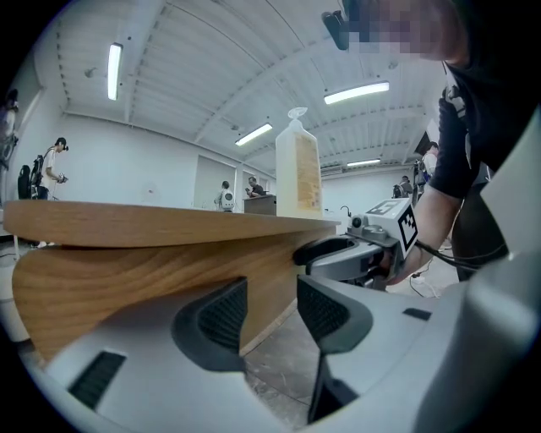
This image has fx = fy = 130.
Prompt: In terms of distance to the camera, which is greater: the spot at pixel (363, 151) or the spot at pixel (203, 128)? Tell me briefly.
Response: Looks like the spot at pixel (363, 151).

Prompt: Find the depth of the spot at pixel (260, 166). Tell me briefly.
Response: Roughly 16.4 ft.

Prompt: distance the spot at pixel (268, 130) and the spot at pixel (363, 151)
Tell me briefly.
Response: Best guess: 10.5 ft.

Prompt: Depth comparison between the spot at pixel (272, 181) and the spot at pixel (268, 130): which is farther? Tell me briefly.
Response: The spot at pixel (272, 181), by depth.

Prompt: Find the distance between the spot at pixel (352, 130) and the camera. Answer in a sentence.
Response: I'd say 8.8 ft.

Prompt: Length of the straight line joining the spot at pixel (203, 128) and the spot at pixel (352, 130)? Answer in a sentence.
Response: That's roughly 12.7 ft.

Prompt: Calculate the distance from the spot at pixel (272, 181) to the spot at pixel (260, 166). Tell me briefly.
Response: 2.8 ft or so.

